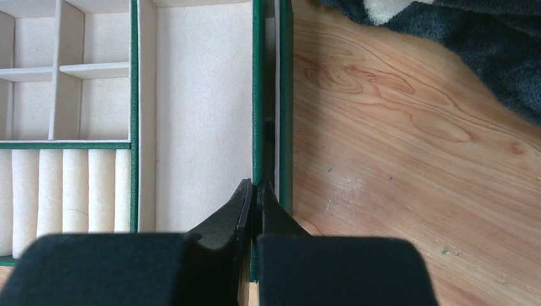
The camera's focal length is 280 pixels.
Prompt: Need depth of the inner tray at 257,95 from the camera. (Unit: cm)
Response: 13.6 centimeters

